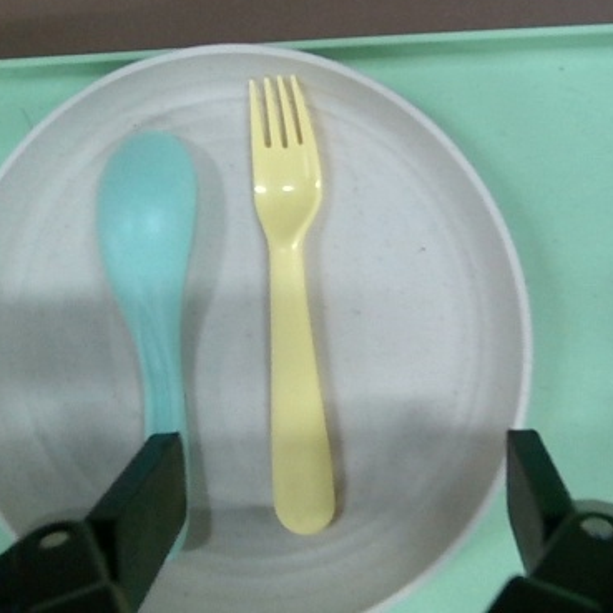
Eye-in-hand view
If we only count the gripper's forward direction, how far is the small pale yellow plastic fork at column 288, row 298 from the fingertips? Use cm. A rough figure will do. 6
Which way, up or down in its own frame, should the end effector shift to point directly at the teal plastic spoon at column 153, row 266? up
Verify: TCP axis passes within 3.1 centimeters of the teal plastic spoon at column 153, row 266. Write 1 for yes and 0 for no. 0
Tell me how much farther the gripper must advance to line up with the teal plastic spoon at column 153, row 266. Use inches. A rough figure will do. 2
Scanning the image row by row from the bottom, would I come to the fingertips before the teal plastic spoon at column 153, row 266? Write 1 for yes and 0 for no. 1
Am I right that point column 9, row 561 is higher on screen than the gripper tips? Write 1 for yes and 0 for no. 0
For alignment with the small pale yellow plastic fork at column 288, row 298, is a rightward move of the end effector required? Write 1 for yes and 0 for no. 0
